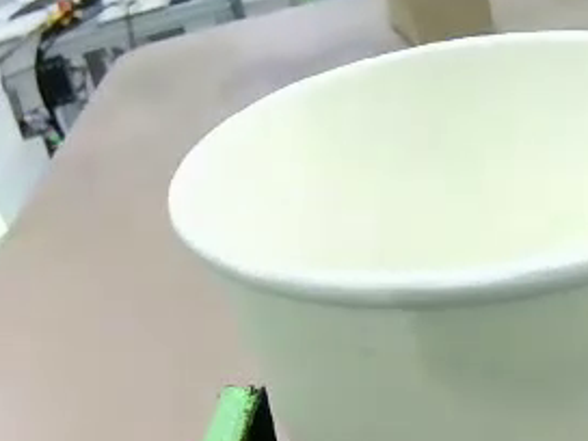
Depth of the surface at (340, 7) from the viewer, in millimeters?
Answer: 1048 millimeters.
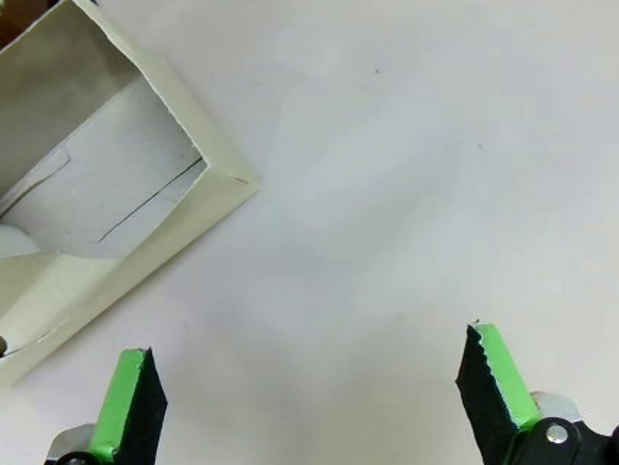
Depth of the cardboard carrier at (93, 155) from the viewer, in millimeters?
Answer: 250 millimeters.
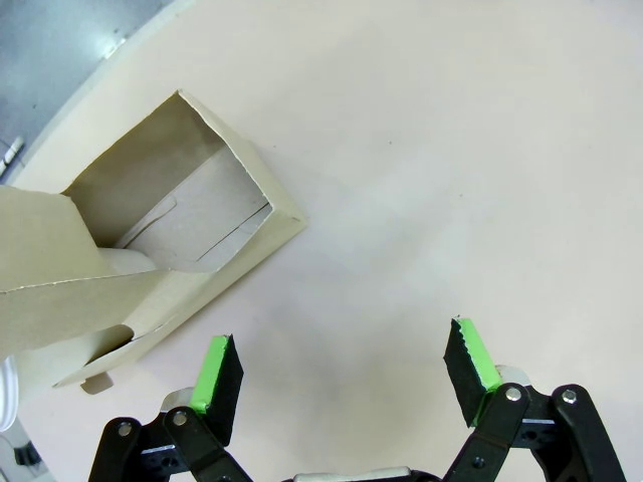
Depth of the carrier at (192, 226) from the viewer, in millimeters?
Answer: 256 millimeters.
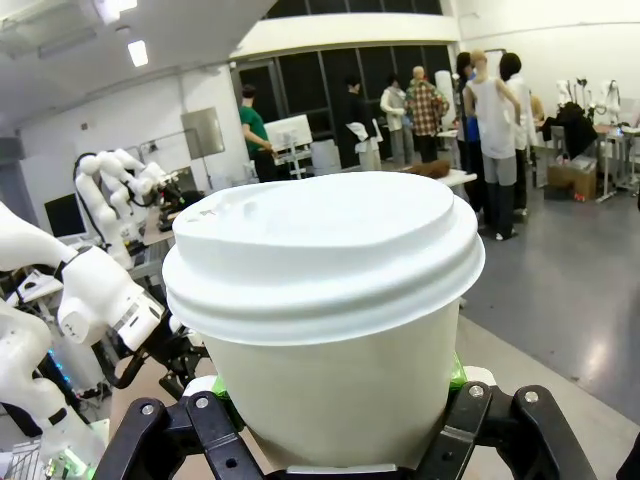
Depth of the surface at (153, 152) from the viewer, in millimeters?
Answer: 5541 millimeters.
